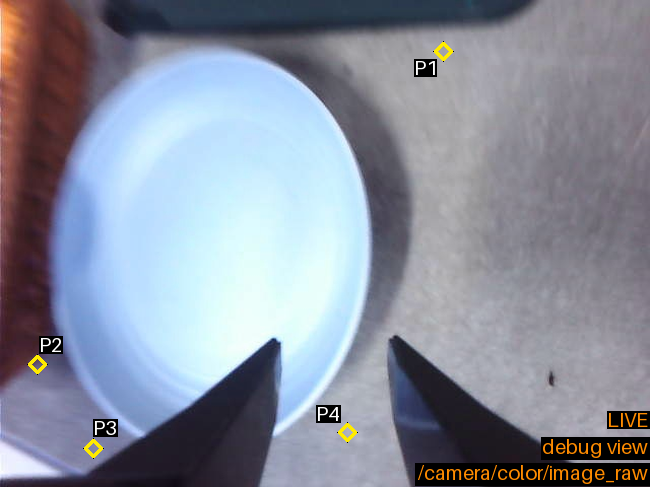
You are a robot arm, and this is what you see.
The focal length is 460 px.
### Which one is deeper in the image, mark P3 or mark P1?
mark P3

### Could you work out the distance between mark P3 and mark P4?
roughly 6.9 inches

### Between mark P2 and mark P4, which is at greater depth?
mark P2

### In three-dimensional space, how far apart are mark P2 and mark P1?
roughly 12.5 inches

